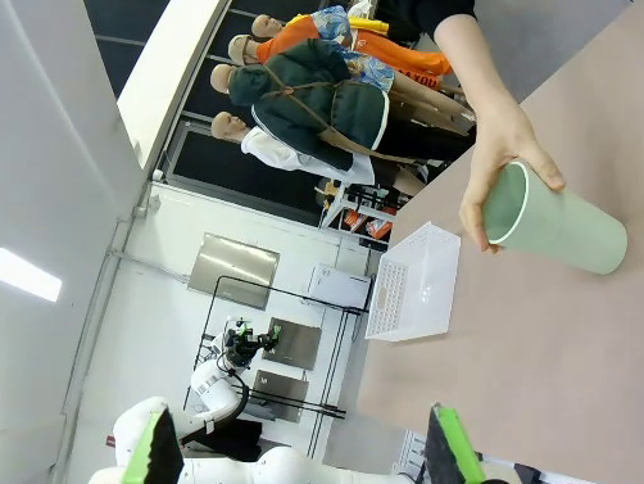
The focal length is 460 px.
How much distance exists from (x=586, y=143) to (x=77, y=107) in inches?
104.50

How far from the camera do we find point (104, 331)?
12.313 feet

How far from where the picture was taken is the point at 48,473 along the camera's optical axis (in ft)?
9.570

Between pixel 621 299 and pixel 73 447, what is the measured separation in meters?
4.241

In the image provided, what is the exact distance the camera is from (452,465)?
10.3 cm

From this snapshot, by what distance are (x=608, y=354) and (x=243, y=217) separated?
408.4 centimetres

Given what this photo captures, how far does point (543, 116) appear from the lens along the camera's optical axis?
69.3 centimetres

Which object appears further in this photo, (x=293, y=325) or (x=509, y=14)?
(x=293, y=325)

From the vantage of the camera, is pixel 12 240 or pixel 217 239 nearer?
pixel 12 240

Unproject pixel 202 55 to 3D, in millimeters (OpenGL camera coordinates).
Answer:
(-1227, 1969, -4534)

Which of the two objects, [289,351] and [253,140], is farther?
[289,351]

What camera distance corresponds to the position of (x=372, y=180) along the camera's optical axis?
272.4 centimetres

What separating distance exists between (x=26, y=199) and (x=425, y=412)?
2.249m

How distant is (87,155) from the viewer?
276.1 centimetres

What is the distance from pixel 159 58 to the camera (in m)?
4.176

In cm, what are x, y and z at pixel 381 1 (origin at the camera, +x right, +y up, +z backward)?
(74.7, 293.6, -517.8)

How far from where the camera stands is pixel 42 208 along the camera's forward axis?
2.343 meters
